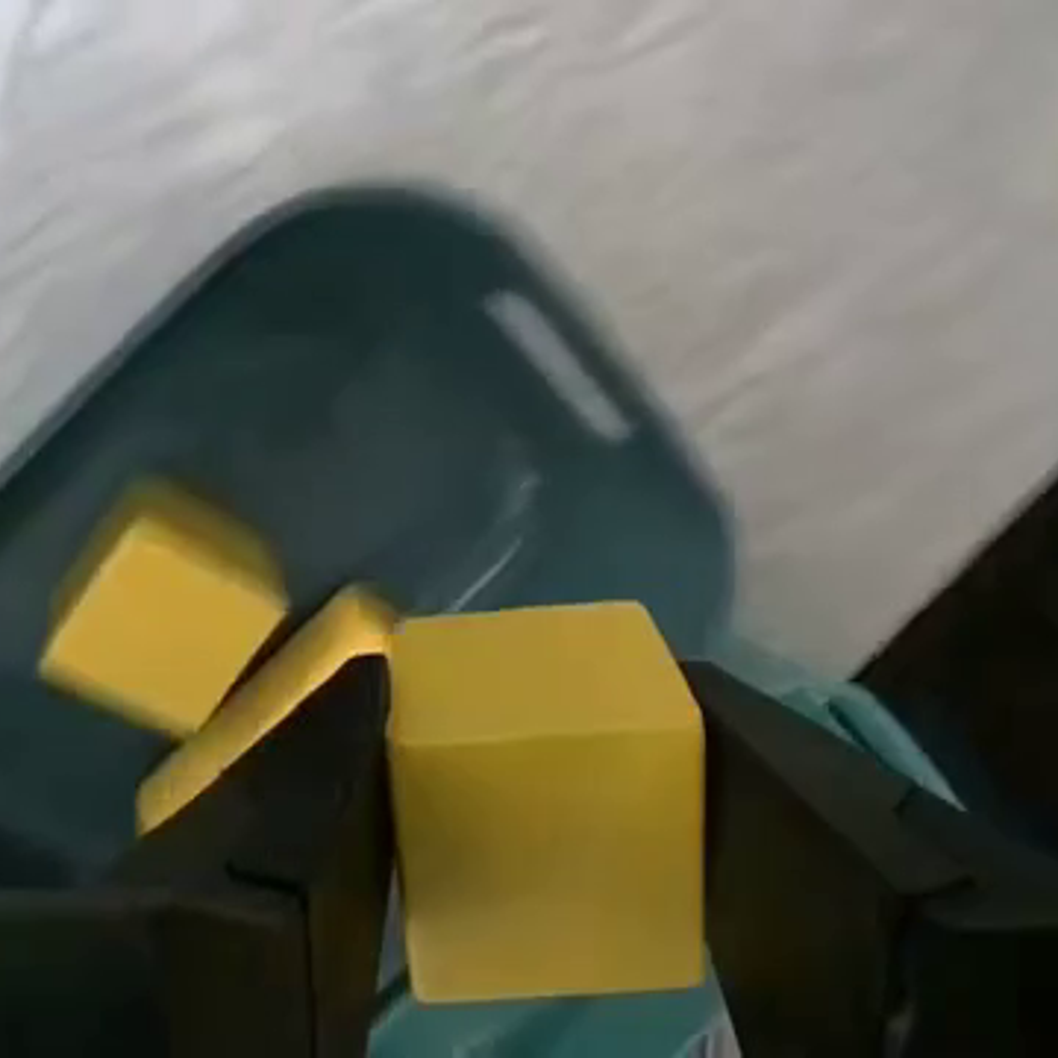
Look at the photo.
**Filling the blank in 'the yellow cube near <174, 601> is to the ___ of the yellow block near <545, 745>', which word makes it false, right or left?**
Right.

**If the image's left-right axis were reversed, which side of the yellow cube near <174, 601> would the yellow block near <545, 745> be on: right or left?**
Left.

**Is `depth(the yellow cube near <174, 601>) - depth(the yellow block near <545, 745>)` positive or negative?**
Positive.

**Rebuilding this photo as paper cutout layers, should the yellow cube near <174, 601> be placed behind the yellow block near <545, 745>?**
Yes.

